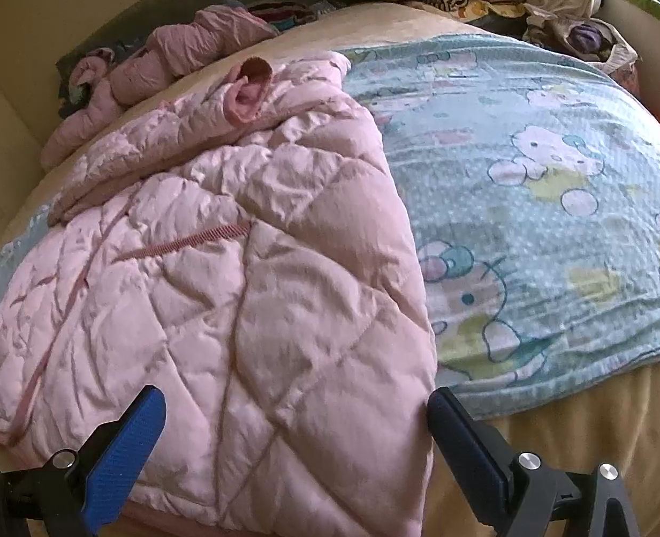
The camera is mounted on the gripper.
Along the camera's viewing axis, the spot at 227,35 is 1.061 meters out.
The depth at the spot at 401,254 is 0.153 meters.
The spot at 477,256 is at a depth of 0.170 meters.
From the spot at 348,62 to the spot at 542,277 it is 0.420 meters.
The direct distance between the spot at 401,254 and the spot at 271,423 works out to 0.095 meters.
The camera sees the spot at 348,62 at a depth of 0.423 meters.
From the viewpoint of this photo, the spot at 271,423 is 0.117 meters away.
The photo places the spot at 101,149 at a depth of 0.400 meters.
